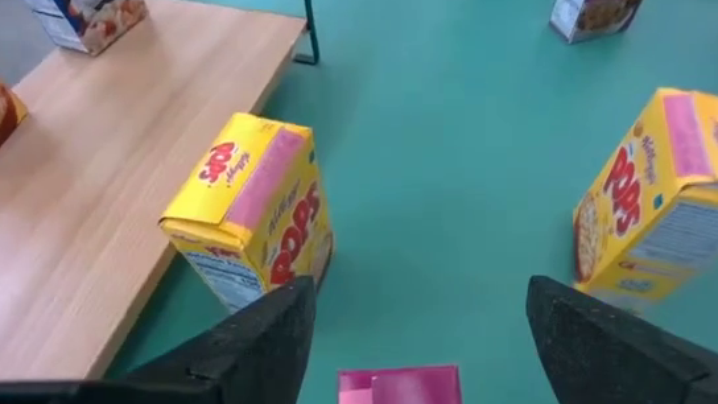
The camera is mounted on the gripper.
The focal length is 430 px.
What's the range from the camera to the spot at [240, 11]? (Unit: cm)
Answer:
40.5 centimetres.
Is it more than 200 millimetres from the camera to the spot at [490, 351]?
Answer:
Yes.
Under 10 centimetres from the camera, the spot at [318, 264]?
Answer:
No.
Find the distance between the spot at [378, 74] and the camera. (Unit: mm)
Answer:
414 millimetres.
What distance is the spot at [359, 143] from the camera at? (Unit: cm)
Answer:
36.6 centimetres.
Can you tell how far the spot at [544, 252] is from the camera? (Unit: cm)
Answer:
29.8 centimetres.
